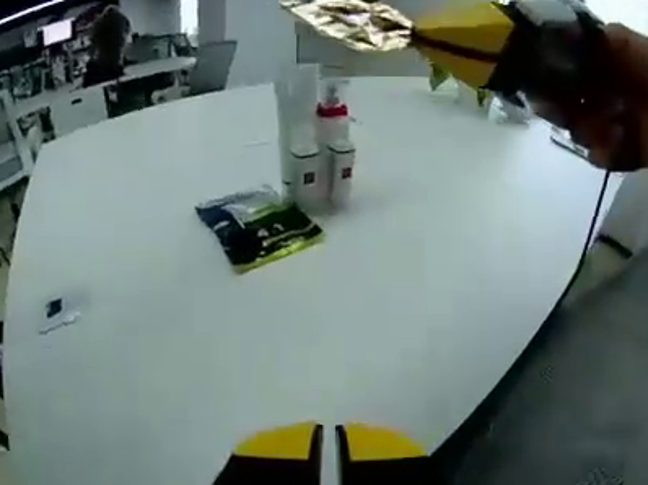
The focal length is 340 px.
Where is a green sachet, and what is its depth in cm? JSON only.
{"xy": [261, 225], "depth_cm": 41.1}
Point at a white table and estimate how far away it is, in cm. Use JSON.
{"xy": [419, 285], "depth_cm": 35.1}
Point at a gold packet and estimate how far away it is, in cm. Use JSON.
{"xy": [350, 20], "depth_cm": 12.0}
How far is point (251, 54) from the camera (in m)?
2.50
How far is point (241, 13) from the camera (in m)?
2.21
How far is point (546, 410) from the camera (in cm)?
23.2
